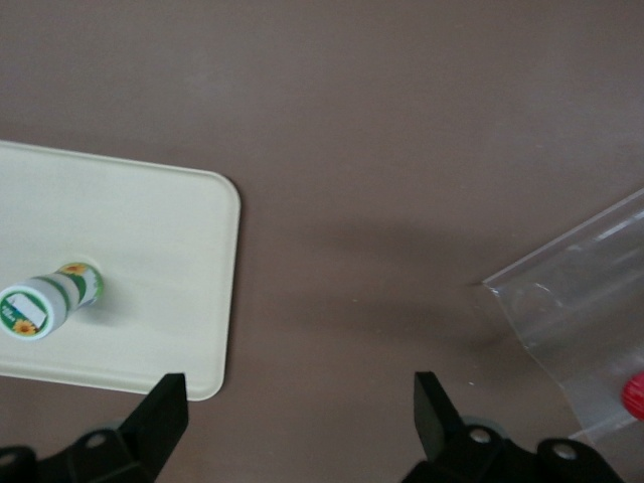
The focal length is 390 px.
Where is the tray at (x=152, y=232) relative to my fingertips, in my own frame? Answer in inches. Move the gripper 7.0 inches left, 1.2 inches up and 10.4 inches forward.
